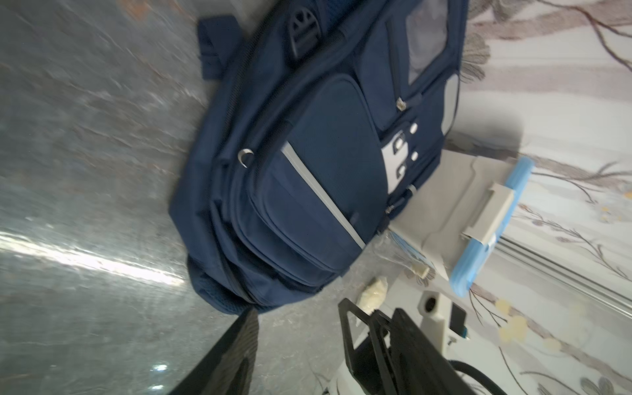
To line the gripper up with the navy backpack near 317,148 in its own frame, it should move 0.1 centimeters to the left and 2.8 centimeters up.
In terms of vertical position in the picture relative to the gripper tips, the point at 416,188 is further up.
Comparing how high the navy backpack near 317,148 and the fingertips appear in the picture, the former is higher.
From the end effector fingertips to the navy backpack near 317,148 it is 15.3 centimeters.
